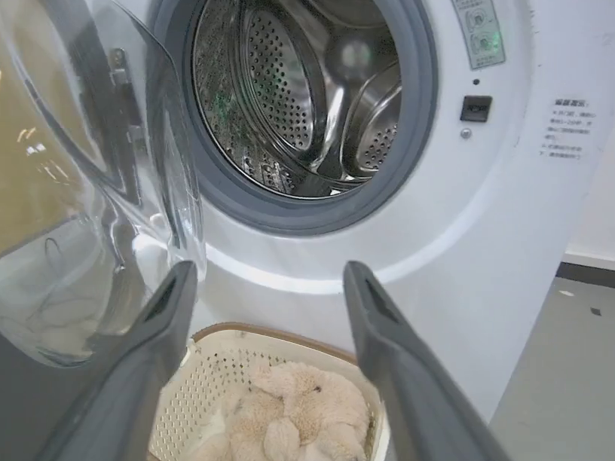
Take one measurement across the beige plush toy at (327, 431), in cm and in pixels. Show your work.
True size ~ 13.0 cm
Opposite edges: (264, 442), (368, 424)
Apparent size = sqrt((368 - 264)**2 + (442 - 424)**2) = 106 px
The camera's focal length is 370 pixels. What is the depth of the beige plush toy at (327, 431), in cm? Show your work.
Depth = focal length * true size / apparent size = 370 * 13.0 / 106 = 45.4 cm
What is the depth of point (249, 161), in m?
0.782
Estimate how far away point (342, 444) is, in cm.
42.0
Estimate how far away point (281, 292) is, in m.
0.531
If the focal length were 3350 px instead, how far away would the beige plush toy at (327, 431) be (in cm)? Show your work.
Depth = focal length * true size / apparent size = 3350 * 13.0 / 106 = 410.8 cm
